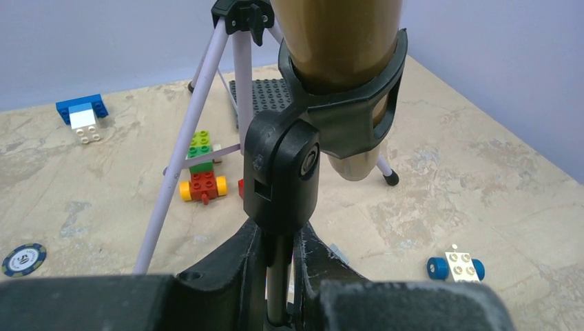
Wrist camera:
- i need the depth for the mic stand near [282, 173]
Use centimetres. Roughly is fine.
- Approximately 8 cm
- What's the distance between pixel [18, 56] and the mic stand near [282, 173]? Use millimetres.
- Approximately 621 mm
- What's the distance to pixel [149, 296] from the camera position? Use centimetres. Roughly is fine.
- Approximately 3 cm
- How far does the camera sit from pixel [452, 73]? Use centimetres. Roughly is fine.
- Approximately 69 cm
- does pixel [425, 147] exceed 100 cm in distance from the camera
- No
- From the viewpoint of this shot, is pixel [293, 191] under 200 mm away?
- Yes
